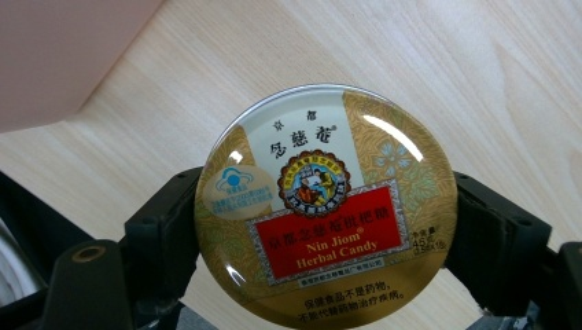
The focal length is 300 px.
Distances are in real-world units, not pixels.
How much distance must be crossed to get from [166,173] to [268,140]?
14.2 centimetres

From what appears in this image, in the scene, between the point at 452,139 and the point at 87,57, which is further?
the point at 452,139

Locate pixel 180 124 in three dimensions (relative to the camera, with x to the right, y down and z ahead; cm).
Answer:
(-6.6, -2.4, 17.8)

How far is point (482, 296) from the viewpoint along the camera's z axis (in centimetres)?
6.7

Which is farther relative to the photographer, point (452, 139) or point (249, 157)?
point (452, 139)

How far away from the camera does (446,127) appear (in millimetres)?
180

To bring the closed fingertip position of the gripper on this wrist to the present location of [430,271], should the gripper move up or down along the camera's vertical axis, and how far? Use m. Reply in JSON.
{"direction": "down", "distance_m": 0.019}

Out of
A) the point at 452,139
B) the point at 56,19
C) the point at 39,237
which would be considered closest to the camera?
the point at 56,19

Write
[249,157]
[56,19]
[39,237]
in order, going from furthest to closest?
[39,237] → [56,19] → [249,157]

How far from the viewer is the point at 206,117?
0.177 meters

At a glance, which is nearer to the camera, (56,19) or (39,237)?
(56,19)

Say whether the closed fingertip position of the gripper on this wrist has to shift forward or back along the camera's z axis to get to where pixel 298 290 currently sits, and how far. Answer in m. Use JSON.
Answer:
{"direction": "back", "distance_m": 0.041}

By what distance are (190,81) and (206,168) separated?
121 millimetres

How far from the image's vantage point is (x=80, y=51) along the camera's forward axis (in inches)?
5.08

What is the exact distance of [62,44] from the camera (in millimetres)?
116

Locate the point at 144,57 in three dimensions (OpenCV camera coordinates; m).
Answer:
(-0.082, -0.061, 0.167)

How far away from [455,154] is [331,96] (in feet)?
0.505

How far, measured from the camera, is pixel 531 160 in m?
0.186

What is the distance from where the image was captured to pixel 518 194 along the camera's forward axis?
191 mm

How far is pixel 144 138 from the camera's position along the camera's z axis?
7.07 inches

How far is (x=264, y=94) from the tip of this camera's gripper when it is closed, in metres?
0.081

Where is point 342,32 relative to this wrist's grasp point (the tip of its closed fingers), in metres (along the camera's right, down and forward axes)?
(0.020, -0.080, 0.053)

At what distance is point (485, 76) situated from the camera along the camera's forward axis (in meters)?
0.173

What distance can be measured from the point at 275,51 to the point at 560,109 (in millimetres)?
174

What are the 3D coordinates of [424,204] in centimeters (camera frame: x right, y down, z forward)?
(3.0, 0.9, 6.7)

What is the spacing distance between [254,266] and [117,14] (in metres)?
0.128

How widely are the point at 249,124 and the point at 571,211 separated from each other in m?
0.235
